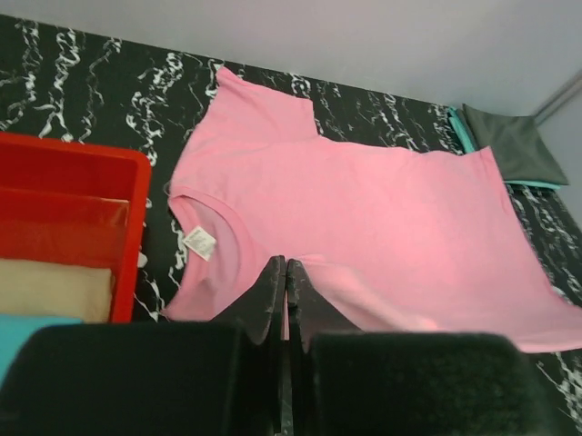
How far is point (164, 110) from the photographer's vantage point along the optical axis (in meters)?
0.54

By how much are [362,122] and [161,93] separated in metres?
0.37

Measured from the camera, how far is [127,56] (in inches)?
22.90

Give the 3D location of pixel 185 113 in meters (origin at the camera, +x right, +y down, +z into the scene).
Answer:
(-0.167, -0.169, 0.556)

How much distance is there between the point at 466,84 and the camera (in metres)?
0.79

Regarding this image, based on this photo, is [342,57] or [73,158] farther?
[342,57]

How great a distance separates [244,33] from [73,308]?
52.3cm

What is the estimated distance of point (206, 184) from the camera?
496 mm

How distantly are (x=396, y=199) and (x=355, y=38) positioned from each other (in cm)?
31.8

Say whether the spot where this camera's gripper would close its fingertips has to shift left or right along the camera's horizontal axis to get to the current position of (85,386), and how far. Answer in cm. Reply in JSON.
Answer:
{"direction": "left", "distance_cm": 1.6}

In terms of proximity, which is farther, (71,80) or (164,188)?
(71,80)

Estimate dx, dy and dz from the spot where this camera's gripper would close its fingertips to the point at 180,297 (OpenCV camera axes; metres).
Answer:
(-0.124, 0.066, 0.249)

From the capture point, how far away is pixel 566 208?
30.42 inches

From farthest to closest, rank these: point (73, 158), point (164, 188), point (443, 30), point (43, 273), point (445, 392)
point (443, 30) → point (164, 188) → point (73, 158) → point (43, 273) → point (445, 392)

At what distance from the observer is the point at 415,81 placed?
0.77 meters

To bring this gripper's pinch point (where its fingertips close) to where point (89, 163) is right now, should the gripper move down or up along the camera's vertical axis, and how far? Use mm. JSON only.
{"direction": "up", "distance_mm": 83}

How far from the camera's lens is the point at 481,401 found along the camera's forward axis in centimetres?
3.0

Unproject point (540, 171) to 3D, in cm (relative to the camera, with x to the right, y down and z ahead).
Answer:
(53.8, -10.9, 76.1)

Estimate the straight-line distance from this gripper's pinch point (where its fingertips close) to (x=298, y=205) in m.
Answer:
0.38

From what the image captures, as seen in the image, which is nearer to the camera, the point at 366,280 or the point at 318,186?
the point at 366,280

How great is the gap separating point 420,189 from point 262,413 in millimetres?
632

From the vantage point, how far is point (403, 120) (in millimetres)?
749

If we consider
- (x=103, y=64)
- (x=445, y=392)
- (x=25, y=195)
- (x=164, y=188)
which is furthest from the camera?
(x=103, y=64)

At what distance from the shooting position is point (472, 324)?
0.51 meters

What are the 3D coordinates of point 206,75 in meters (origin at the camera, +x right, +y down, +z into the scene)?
(-0.150, -0.256, 0.620)

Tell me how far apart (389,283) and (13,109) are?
1.829ft

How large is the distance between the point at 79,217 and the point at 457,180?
645 mm
